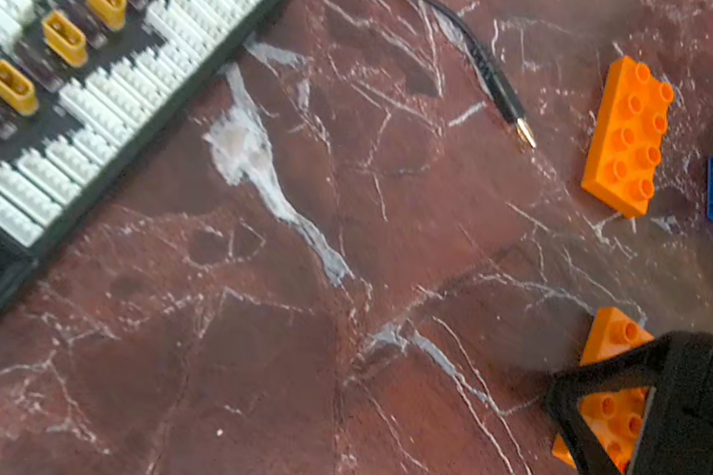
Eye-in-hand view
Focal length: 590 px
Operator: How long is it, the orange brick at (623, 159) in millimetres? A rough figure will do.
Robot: 66mm.
